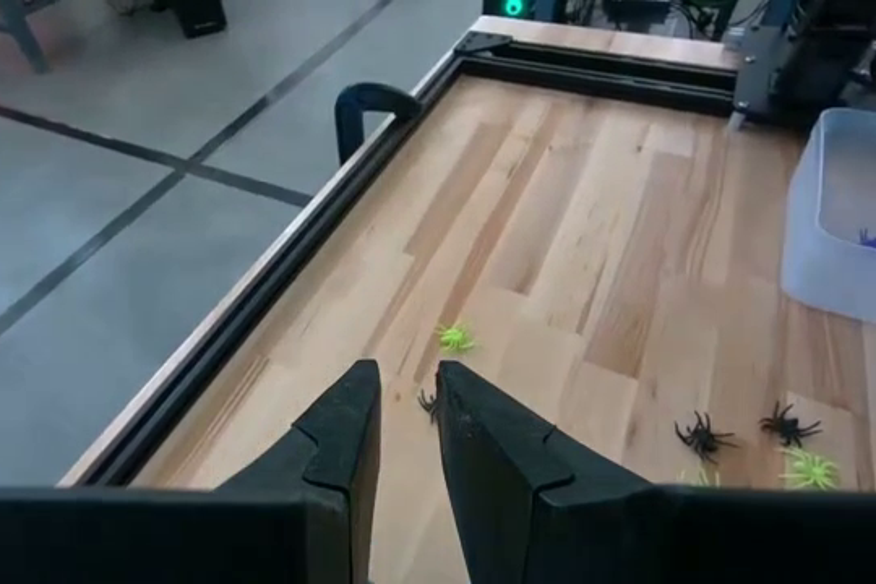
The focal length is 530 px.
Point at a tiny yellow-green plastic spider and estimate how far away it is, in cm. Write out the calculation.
Position in the image: (813, 471)
Edge pixels: (790, 468), (836, 468)
Apparent span = 836 - 790 = 46 px
Real span ≈ 2.6 cm
Depth = focal length * real span / apparent span = 530 * 2.6 / 46 = 30.0 cm
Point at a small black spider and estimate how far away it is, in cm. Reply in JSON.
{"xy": [777, 424], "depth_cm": 33.3}
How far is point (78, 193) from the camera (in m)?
2.158
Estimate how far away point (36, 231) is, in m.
2.024
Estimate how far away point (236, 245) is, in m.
1.845
